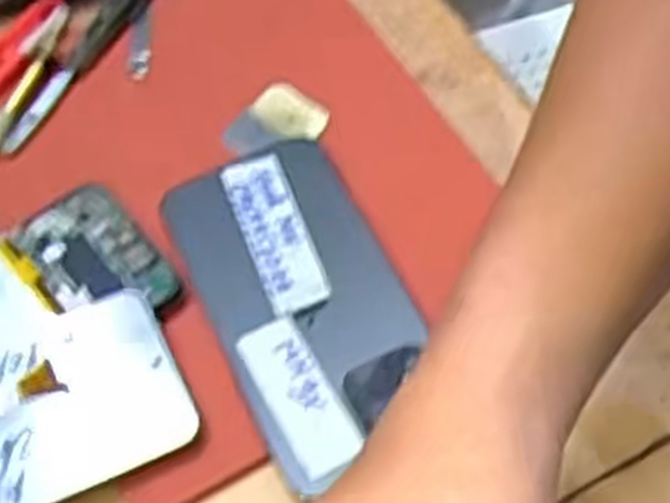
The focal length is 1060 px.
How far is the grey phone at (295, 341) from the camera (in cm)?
44.2
